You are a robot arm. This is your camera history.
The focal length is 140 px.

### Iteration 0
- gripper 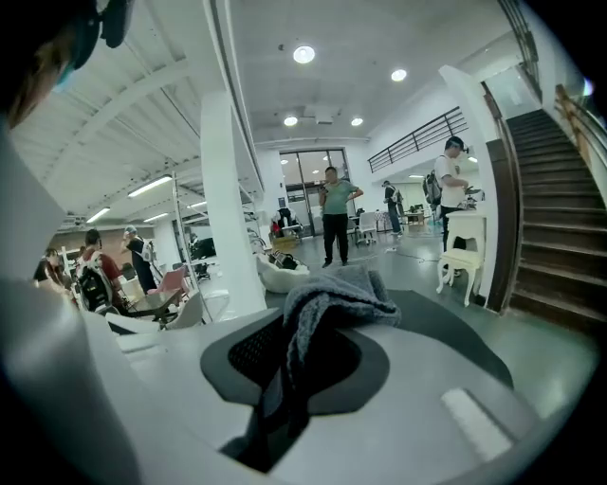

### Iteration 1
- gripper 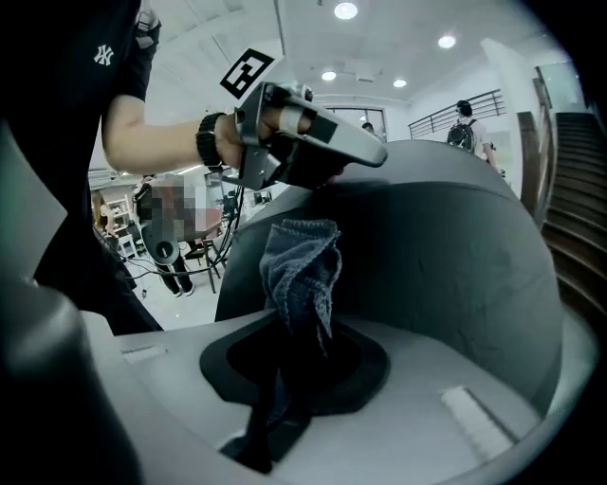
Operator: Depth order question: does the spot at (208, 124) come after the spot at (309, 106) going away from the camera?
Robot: Yes.
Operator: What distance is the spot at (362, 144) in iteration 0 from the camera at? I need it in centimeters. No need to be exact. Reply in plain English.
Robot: Maybe 662 centimetres.
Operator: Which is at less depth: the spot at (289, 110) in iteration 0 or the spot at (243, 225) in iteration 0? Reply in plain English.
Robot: The spot at (243, 225) in iteration 0 is closest.
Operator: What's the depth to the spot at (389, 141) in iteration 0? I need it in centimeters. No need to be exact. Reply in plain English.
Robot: The spot at (389, 141) in iteration 0 sits about 523 centimetres away.
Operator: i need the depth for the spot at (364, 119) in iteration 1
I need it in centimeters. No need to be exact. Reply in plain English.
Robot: About 539 centimetres from the camera.
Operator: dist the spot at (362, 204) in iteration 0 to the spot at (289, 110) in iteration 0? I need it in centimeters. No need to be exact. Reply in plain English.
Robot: The distance is about 551 centimetres.
